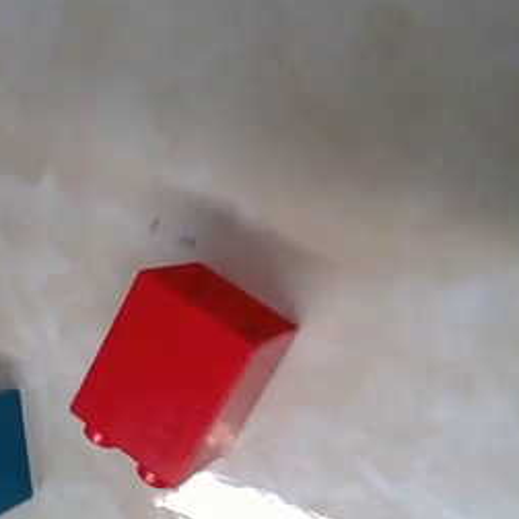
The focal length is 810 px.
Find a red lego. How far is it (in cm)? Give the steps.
Location: (192, 349)
Edge pixels: (131, 455), (228, 283)
Size in the image = sqrt((228 - 131)^2 + (455 - 283)^2) = 197 px
Physical size ≈ 4.6 cm
Depth = focal length * physical size / size in the image = 810 * 4.6 / 197 = 18.9 cm
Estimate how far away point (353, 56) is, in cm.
19.0
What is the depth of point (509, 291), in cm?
18.1
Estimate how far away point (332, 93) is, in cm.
19.2
